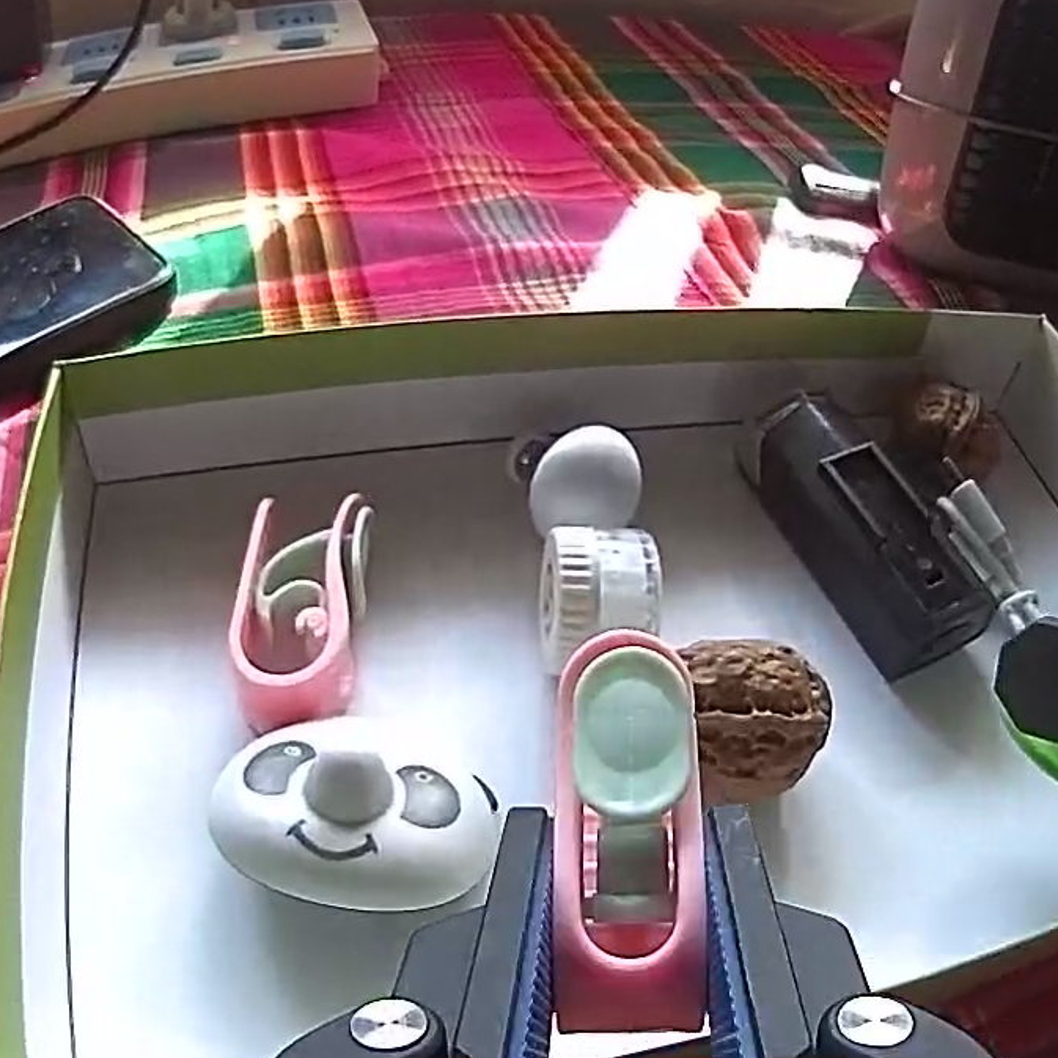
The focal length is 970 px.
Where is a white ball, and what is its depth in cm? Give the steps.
Position in the image: (584, 462)
Edges: (529, 483), (642, 473)
Size in pixels = sqrt((642 - 529)^2 + (483 - 473)^2) = 113 px
Real size: about 2.3 cm
Depth = focal length * real size / size in pixels = 970 * 2.3 / 113 = 19.7 cm
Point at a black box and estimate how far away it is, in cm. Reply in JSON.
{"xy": [865, 527], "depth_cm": 19.3}
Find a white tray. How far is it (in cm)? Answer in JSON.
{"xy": [55, 714], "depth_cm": 15.0}
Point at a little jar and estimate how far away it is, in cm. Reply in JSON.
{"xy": [601, 582], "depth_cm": 16.6}
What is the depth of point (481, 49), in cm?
39.1
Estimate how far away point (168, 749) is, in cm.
15.9
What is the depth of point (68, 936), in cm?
13.3
